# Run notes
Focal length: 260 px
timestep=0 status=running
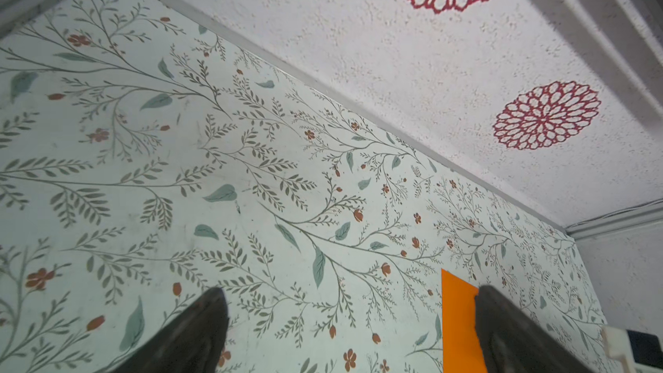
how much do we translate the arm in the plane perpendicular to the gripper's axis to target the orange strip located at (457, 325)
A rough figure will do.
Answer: Right 6 inches, down 11 inches
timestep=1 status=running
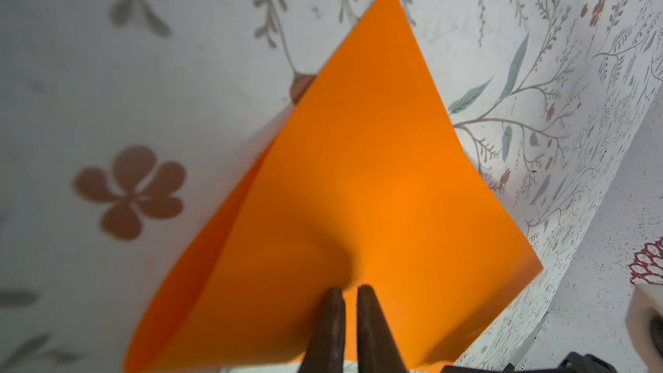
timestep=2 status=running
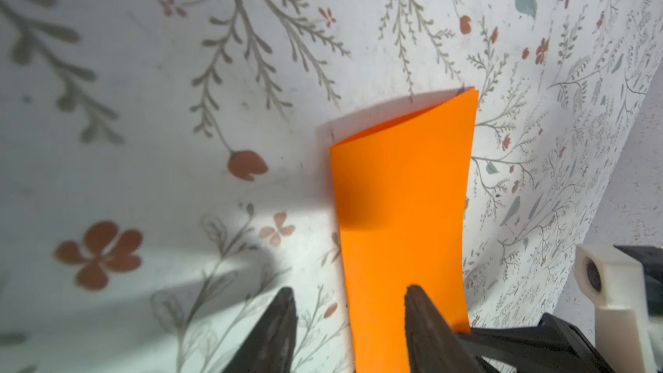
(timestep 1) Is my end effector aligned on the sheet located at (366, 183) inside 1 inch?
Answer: No
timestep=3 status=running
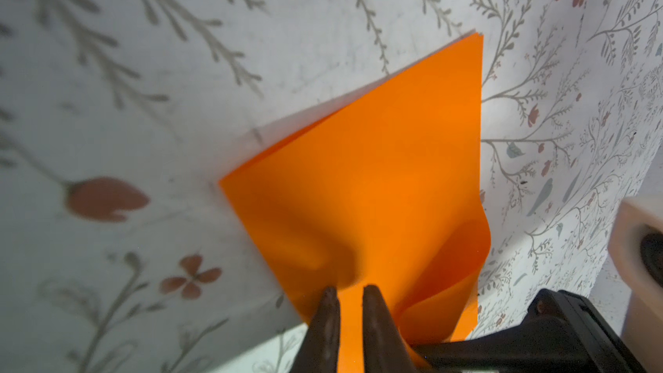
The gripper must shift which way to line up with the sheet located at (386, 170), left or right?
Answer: Right
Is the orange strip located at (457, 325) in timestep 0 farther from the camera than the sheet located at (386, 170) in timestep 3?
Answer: Yes
